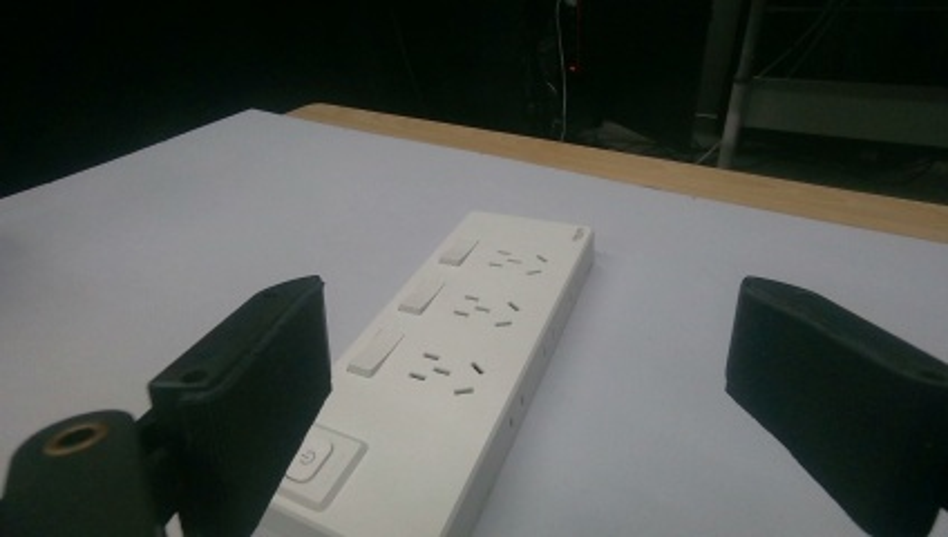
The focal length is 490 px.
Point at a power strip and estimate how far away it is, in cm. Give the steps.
Position in the image: (470, 336)
Opposite edges: (354, 345), (520, 421)
Apparent size = sqrt((520 - 354)**2 + (421 - 345)**2) = 183 px
True size ~ 8.7 cm
Depth = focal length * true size / apparent size = 490 * 8.7 / 183 = 23.3 cm
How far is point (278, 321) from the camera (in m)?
0.076
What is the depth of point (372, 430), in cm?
19.6
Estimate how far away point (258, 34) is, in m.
1.033
